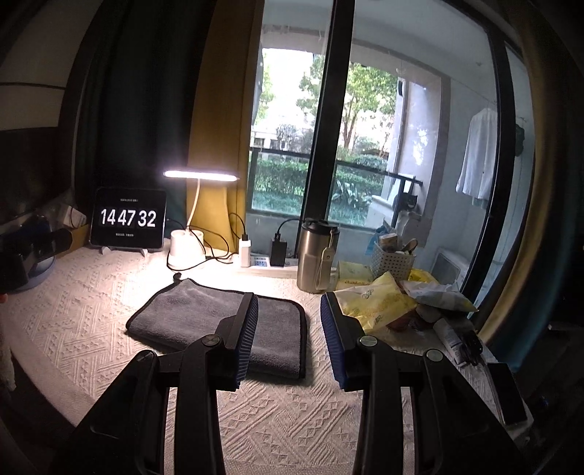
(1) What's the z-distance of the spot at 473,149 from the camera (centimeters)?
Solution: It's roughly 127.2 centimeters from the lens.
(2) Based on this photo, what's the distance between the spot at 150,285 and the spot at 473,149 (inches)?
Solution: 85.6 inches
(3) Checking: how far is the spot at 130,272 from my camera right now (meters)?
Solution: I'd say 0.444 meters.
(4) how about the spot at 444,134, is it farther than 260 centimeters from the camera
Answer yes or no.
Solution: no
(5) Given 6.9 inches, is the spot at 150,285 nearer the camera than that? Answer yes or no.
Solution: no
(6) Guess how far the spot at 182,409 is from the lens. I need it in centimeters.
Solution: Roughly 4.4 centimeters.
